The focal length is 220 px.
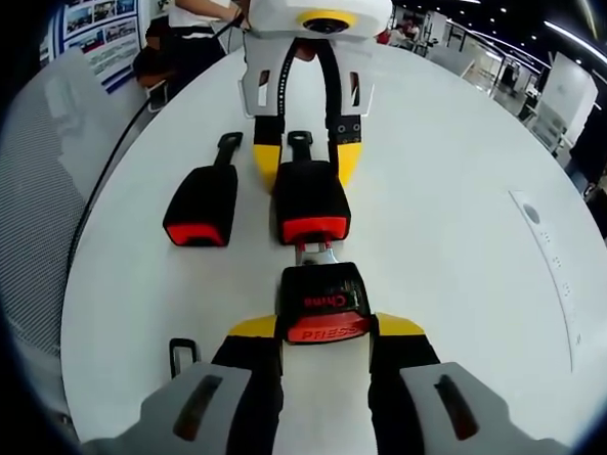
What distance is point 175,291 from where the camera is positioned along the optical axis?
0.138 m

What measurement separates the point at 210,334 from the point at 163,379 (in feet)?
0.179

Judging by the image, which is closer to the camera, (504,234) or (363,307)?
(363,307)

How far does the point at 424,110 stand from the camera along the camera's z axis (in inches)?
12.58

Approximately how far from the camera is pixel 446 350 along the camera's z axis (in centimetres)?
11.3

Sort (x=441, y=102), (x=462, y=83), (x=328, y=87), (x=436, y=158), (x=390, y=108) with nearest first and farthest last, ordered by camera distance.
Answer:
1. (x=328, y=87)
2. (x=436, y=158)
3. (x=390, y=108)
4. (x=441, y=102)
5. (x=462, y=83)

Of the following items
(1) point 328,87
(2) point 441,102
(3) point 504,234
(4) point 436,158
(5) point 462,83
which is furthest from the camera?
(5) point 462,83

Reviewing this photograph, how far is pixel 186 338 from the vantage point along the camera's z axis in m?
0.111

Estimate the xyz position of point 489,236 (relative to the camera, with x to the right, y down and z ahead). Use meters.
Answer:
(0.200, 0.010, 0.171)

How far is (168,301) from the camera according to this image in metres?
0.133

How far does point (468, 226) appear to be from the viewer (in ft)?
0.587

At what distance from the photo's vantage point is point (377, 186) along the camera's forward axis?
204mm

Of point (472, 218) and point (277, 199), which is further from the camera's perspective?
point (472, 218)

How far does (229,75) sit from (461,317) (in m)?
0.689

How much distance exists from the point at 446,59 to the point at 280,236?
1629 millimetres

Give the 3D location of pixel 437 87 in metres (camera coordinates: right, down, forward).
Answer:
(0.376, -0.407, 0.440)

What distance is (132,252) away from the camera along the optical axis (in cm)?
15.4

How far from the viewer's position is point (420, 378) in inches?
2.00

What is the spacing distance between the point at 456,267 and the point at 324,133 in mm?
211

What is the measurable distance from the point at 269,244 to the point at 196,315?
0.252ft

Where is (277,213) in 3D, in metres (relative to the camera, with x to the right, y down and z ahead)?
(-0.018, -0.010, 0.151)

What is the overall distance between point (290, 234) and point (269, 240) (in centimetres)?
2.4

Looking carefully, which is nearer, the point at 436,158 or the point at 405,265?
the point at 405,265
